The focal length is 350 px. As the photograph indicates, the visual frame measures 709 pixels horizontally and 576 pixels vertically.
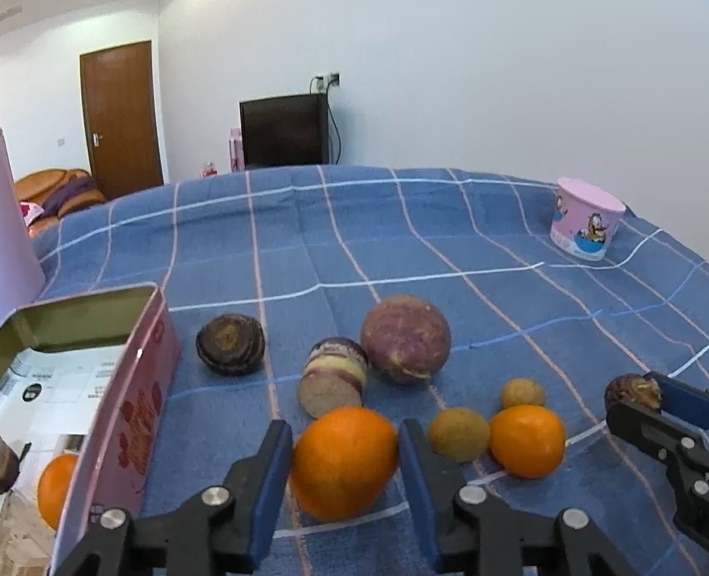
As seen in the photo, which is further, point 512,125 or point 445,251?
point 512,125

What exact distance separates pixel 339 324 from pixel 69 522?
0.198 m

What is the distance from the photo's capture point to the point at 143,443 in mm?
136

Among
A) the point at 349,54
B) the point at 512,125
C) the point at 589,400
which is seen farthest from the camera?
the point at 349,54

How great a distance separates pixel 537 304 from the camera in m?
0.272

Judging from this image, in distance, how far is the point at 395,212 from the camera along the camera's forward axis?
41.1 centimetres

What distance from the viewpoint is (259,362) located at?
0.651 ft

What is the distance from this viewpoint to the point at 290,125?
5.393 feet

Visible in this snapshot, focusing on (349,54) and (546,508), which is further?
(349,54)

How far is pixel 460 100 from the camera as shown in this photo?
1.151 m

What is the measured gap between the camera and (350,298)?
27.0 centimetres

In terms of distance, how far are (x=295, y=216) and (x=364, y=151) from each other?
1337mm

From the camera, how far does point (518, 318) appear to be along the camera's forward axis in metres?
0.252

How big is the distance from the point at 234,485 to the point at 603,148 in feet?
4.029

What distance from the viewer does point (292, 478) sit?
111 mm

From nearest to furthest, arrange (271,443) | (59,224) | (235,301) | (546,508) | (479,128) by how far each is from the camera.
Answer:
(271,443) < (546,508) < (235,301) < (59,224) < (479,128)

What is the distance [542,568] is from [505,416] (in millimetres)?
95

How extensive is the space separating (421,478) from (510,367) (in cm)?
15.0

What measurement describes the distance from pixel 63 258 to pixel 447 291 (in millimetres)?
451

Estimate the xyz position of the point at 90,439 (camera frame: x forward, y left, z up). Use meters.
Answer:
(0.096, 0.101, -0.054)

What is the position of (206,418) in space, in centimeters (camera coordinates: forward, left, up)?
(16.5, 7.9, -6.8)

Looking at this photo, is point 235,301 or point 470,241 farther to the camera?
point 470,241

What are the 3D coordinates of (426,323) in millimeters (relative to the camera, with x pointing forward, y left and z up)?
(178, -37, -18)
